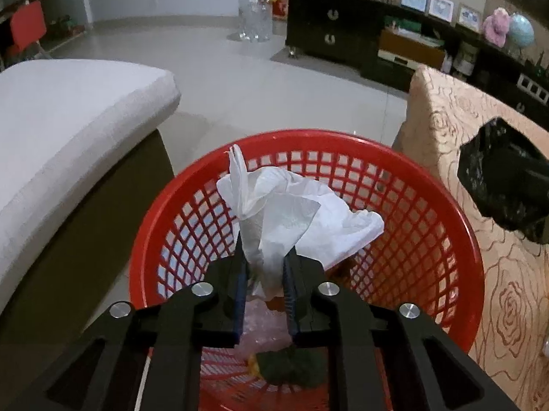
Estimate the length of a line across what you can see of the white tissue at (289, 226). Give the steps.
True size ≈ 6.3 cm
Opposite edges: (258, 297), (311, 178)
Size in pixels = √((311 − 258)² + (297 − 178)²) = 130 px
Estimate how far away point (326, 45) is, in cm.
124.1
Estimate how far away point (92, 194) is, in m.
0.334
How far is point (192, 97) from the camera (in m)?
1.122
